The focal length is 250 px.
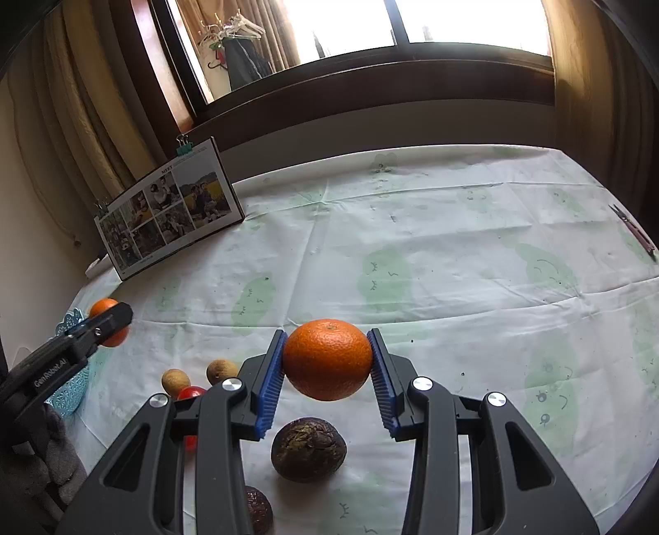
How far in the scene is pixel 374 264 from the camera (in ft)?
0.733

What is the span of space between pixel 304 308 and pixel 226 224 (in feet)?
0.770

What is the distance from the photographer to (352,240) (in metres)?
0.256

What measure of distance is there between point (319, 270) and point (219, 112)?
793 mm

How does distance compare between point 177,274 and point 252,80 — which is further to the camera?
point 252,80

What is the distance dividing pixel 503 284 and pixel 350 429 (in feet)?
0.511

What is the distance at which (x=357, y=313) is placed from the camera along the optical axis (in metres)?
0.191

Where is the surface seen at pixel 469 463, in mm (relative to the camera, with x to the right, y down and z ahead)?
(78, 105, 91)

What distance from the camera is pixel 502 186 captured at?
0.832 feet

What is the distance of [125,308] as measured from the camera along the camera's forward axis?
0.471 ft

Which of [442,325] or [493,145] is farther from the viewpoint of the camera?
[493,145]

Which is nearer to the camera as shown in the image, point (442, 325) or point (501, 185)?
point (442, 325)

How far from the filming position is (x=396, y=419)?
66 mm

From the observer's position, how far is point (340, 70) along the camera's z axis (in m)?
0.557

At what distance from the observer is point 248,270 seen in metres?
0.271

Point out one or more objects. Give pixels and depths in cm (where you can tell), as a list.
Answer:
- tomato [190,393]
- dark wrinkled fruit [308,450]: 10.8 cm

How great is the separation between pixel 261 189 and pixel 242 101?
1.662 ft

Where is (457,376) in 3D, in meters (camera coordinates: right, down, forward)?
(0.081, 0.065, 0.132)
